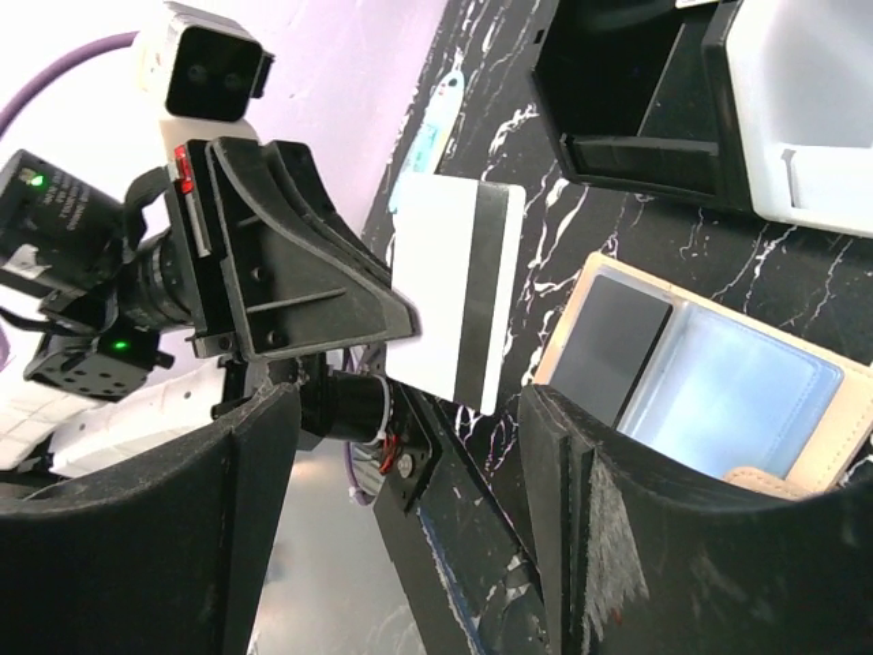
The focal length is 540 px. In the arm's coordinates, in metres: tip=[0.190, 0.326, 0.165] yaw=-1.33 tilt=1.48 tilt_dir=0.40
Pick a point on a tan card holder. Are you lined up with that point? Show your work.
Tan card holder: at (838, 437)
Where the gripper would land if it went straight down: (717, 457)
Offset right in the picture ~ 0.042 m
Offset up in the picture ~ -0.003 m
Picture right, in the arm's axes = (cos(yaw), sin(yaw)) = (cos(-1.33), sin(-1.33)) = (0.238, -0.971)
Picture up, in the arm's axes = (-sin(yaw), cos(yaw)) = (0.971, 0.238)
Move = offset right * picture right + offset up * picture up = 0.042 * (0.238, -0.971) + (-0.003) * (0.971, 0.238) = (0.007, -0.041) m
Goal = tip + move = (0.190, 0.326) + (0.007, -0.041) = (0.197, 0.285) m
Length of the move = sqrt(0.007**2 + (-0.041)**2) = 0.042 m
Lined up (within 0.02 m)? 0.042 >= 0.02, so no
